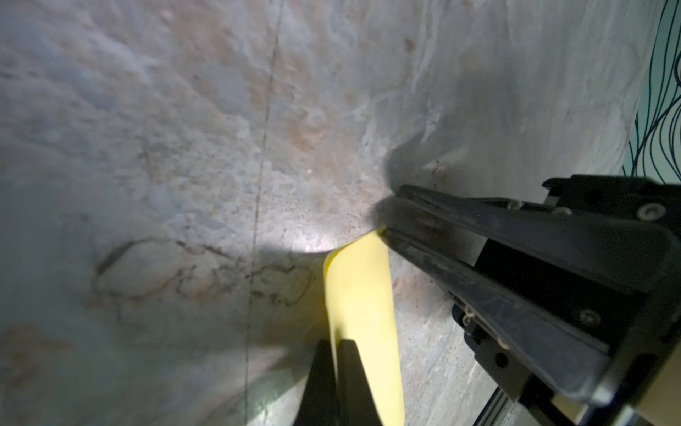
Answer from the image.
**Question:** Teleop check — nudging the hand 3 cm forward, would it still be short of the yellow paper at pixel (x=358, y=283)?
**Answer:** No

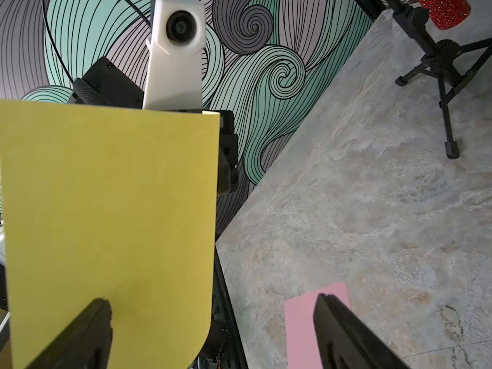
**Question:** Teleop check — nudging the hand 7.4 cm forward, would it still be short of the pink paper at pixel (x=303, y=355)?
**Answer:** Yes

